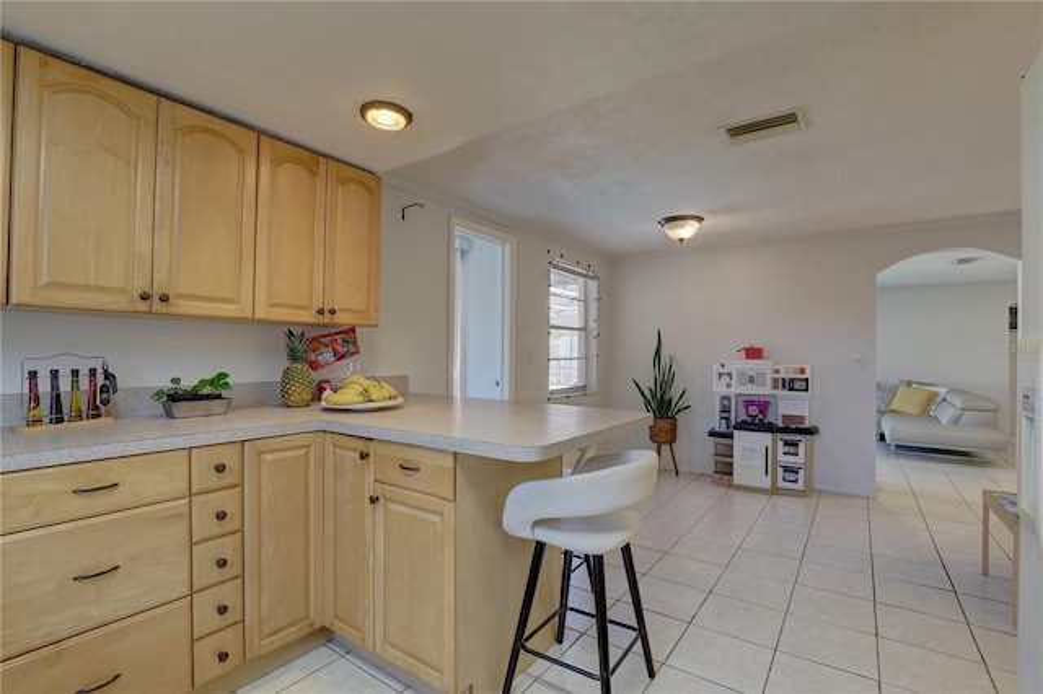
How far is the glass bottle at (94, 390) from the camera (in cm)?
175.9
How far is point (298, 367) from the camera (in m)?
2.232
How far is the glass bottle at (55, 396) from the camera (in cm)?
168.2
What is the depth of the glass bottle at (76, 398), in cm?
171.6
